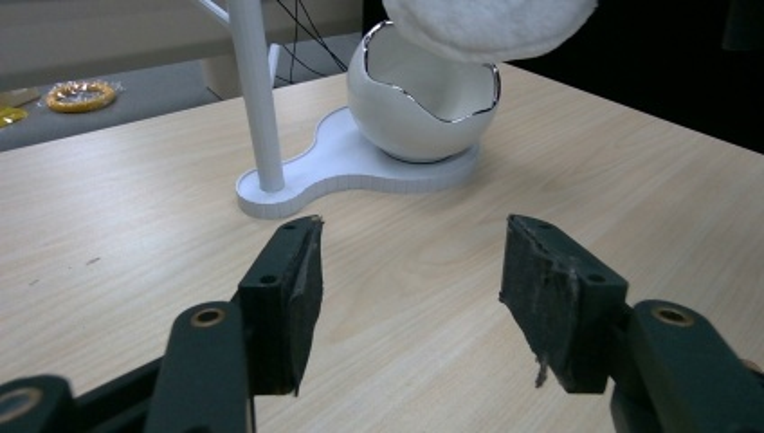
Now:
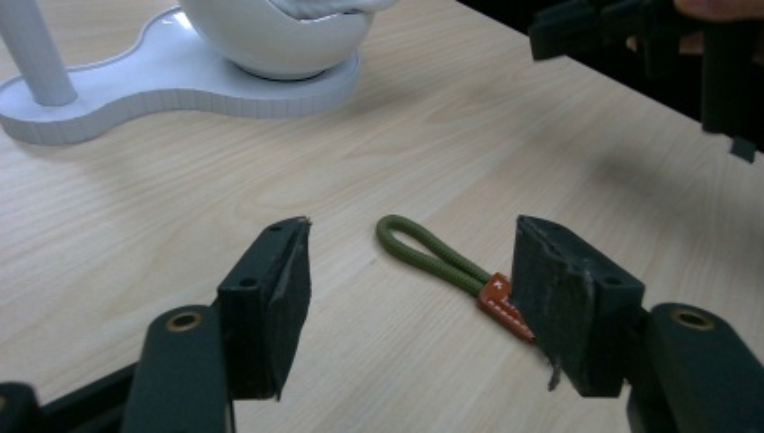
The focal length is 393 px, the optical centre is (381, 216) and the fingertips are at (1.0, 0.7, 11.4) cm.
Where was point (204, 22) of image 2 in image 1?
[364, 120]
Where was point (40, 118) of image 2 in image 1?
[268, 200]
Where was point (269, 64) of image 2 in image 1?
[411, 150]
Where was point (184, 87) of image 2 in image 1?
[354, 173]
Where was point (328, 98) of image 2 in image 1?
[459, 175]
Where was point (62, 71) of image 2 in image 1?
[281, 167]
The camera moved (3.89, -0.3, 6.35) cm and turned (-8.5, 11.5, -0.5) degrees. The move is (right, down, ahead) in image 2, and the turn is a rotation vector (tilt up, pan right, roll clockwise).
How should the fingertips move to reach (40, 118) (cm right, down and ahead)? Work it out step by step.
Same point in image 1: (268, 200)
Lens distortion: small
Without the rotation = (268, 200) rotated by (8.5, -11.5, 0.5) degrees = (173, 135)
Shift in x = 173 − 40 = 133 px
Pixels from centre = 173 − 381 = -208 px
Depth = (focal length × move right − pixels from centre × move ahead) / shift = (393 × 3.89 − (-208) × 6.35) / 133 = (1528.77 − (-1320.8)) / 133 = 2849.57 / 133 = 21.4 cm
Right of the camera ≈ -18.8 cm
Down from the camera ≈ -5.4 cm
Offset = (right, down, depth) − fingertips = (-18.8, -5.4, 21.4) − (1.0, 0.7, 11.4) = (-19.8, -6.1, 10.0) cm
If I closed now, would that point be between the fingertips? no
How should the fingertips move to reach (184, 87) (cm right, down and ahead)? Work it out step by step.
Same point in image 1: (354, 173)
Lens distortion: small
Without the rotation = (354, 173) rotated by (8.5, -11.5, 0.5) degrees = (271, 109)
Shift in x = 271 − 184 = 87 px
Pixels from centre = 271 − 381 = -110 px
Depth = (focal length × move right − pixels from centre × move ahead) / shift = (393 × 3.89 − (-110) × 6.35) / 87 = (1528.77 − (-698.5)) / 87 = 2227.27 / 87 = 25.6 cm
Right of the camera ≈ -13.0 cm
Down from the camera ≈ -8.5 cm
Offset = (right, down, depth) − fingertips = (-13.0, -8.5, 25.6) − (1.0, 0.7, 11.4) = (-14.0, -9.2, 14.2) cm
If I closed now, would that point be between the fingertips? no
